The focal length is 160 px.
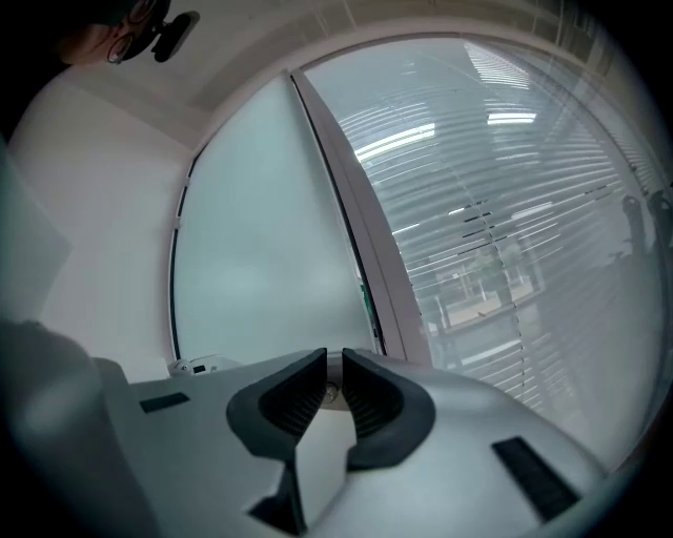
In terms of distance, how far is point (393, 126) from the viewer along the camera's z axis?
237mm
